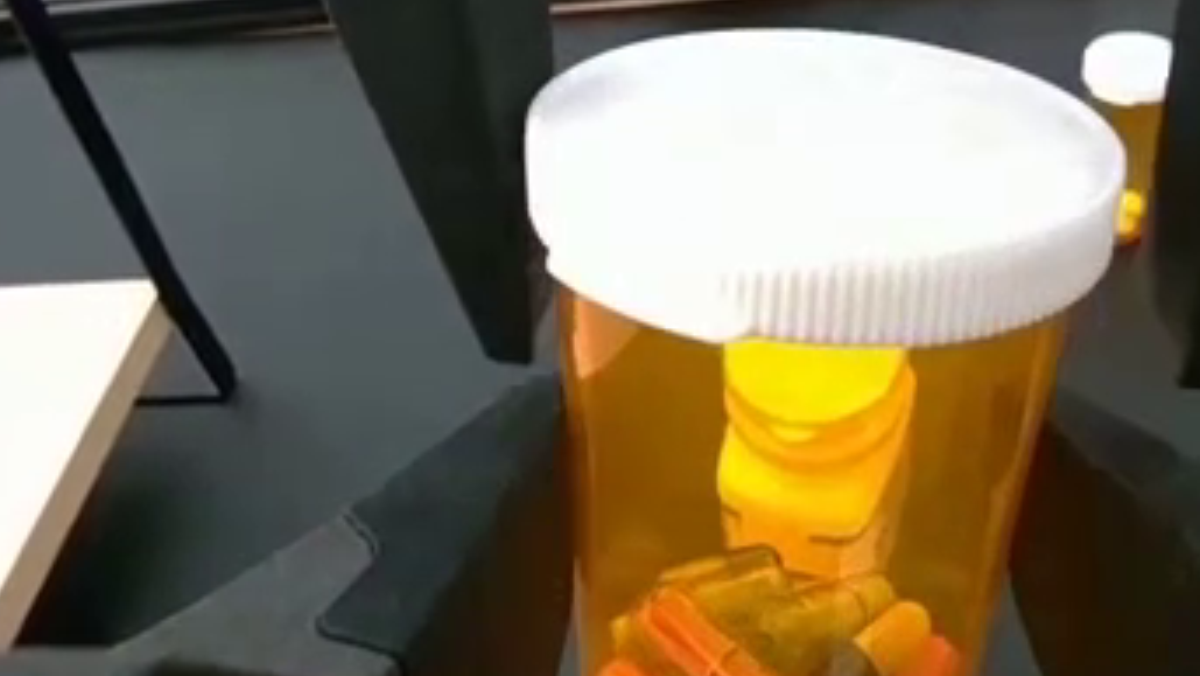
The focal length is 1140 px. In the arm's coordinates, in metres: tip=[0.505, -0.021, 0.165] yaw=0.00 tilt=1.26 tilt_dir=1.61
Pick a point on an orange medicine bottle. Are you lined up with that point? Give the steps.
Orange medicine bottle: pixel (813, 474)
Where the gripper would land if it went straight down: (779, 441)
Offset right in the picture ≈ 0.002 m
Offset up in the picture ≈ -0.022 m
Picture right, in the arm's axes = (cos(yaw), sin(yaw)) = (cos(0.00), sin(0.00)) = (1.000, 0.000)
Picture up, in the arm's axes = (-sin(yaw), cos(yaw)) = (0.000, 1.000)
Move = offset right × picture right + offset up × picture up = 0.002 × (1.000, 0.000) + (-0.022) × (0.000, 1.000) = (0.002, -0.022) m
Goal = tip + move = (0.505, -0.021) + (0.002, -0.022) = (0.507, -0.043) m
Distance to move = √(0.002² + (-0.022)²) = 0.022 m
Lined up (within 0.02 m)? 0.022 ≥ 0.02, so no
